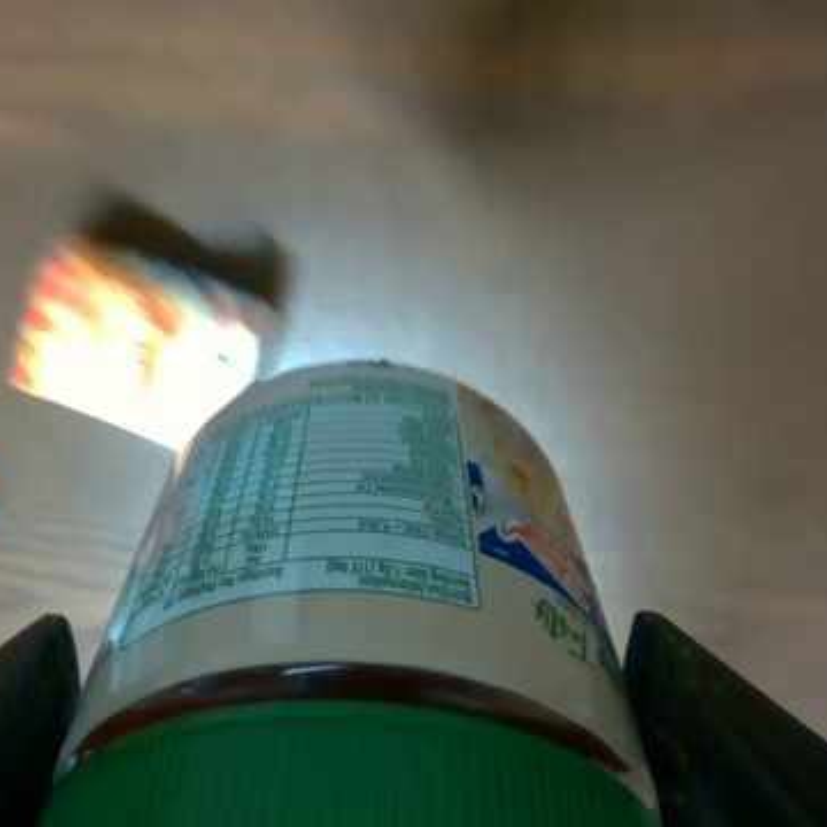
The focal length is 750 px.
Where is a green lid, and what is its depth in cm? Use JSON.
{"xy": [292, 761], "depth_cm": 5.9}
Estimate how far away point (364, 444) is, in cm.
8.7
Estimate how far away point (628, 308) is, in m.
0.234
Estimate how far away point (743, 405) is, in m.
0.238
